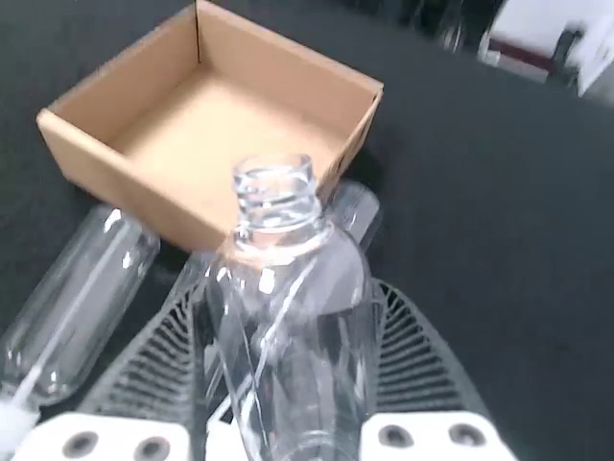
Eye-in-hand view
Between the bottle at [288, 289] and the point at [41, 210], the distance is 0.24 m.
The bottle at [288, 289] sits 0.10 m from the camera.
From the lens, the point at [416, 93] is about 0.38 m away.
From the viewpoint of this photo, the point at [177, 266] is 0.26 m away.
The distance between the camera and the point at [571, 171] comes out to 0.35 m.
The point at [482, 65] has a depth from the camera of 0.41 m.
